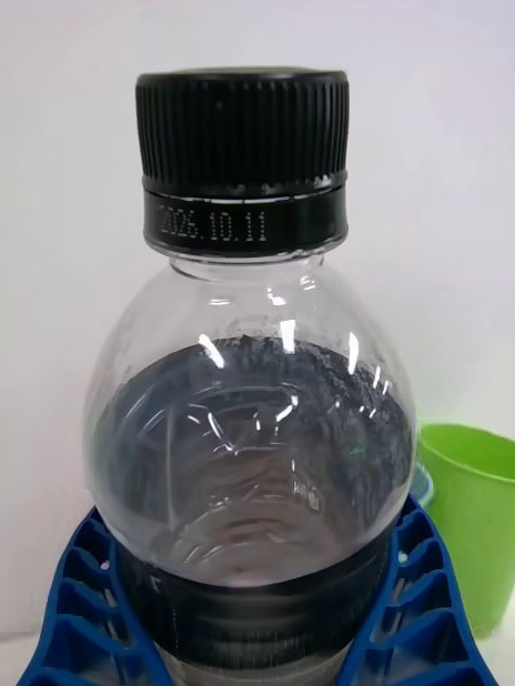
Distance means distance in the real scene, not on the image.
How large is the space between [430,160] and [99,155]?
374 millimetres

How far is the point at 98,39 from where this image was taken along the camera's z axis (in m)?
0.362

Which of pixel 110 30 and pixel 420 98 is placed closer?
pixel 110 30

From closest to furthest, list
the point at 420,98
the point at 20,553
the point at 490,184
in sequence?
the point at 20,553 < the point at 420,98 < the point at 490,184

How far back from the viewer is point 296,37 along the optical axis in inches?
16.70

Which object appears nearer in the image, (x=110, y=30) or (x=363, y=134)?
(x=110, y=30)

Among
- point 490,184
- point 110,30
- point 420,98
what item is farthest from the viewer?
point 490,184

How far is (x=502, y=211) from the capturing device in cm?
58.3

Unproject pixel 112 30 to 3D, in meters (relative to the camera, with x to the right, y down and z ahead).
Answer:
(-0.121, -0.261, 0.365)

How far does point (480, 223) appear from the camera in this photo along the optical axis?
1.881ft

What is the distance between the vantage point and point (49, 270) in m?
0.386

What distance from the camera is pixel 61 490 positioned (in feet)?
1.417

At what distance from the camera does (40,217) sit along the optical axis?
1.228 ft

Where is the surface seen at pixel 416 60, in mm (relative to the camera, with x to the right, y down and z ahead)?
(175, -310, 479)

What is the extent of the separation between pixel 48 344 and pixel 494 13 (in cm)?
60.1

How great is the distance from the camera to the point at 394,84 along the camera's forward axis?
476 mm

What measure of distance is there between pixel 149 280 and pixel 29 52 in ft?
0.657

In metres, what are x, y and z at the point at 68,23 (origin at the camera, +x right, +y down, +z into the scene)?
(-0.152, -0.257, 0.353)

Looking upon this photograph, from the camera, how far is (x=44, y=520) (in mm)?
433

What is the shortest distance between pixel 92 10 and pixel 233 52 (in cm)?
12.2

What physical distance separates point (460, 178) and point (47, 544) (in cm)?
63.1

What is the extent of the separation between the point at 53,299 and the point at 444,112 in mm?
477

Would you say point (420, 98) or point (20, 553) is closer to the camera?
point (20, 553)
